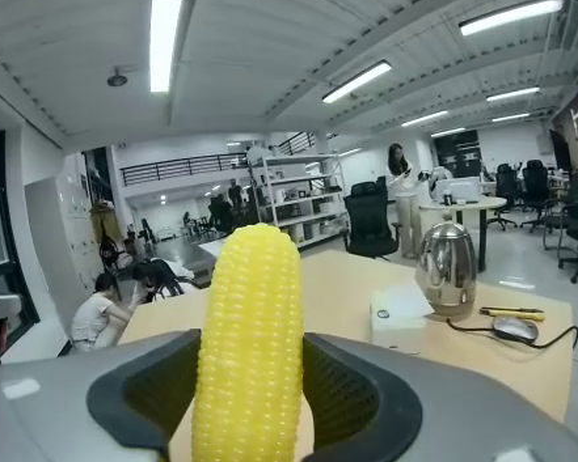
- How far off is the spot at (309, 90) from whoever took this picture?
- roughly 270.5 cm
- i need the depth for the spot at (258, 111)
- roughly 341.2 cm
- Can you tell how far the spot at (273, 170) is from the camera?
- roughly 348.3 cm
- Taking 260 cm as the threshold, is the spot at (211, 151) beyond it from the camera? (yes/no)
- yes
